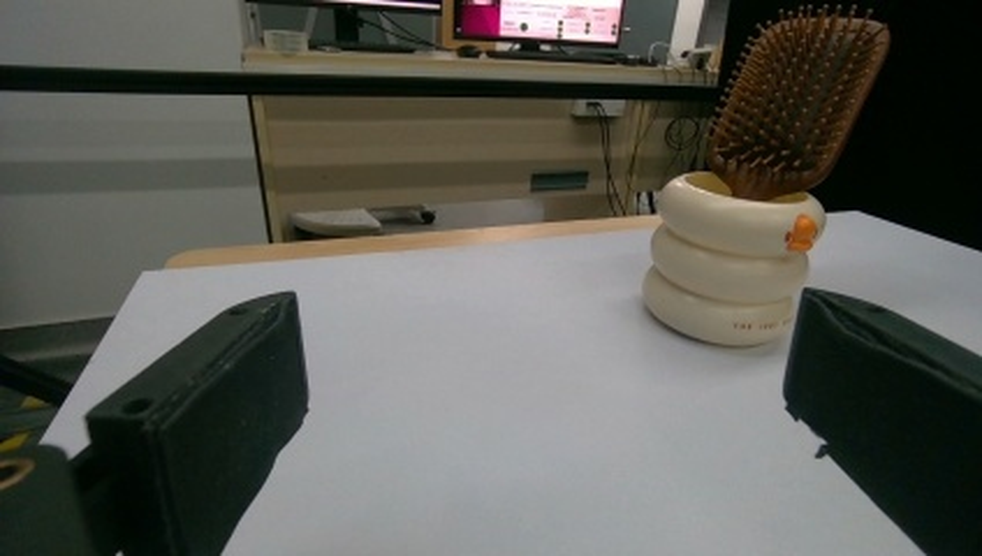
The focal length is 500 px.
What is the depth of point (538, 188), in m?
1.661
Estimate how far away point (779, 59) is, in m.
0.333
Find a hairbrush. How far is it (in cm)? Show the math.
Position in the image: (795, 93)
Edges: (735, 72), (850, 126)
Size in pixels = sqrt((850 - 735)^2 + (126 - 72)^2) = 127 px
Real size: about 8.3 cm
Distance = focal length * real size / size in pixels = 500 * 8.3 / 127 = 32.7 cm
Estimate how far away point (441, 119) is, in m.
1.443
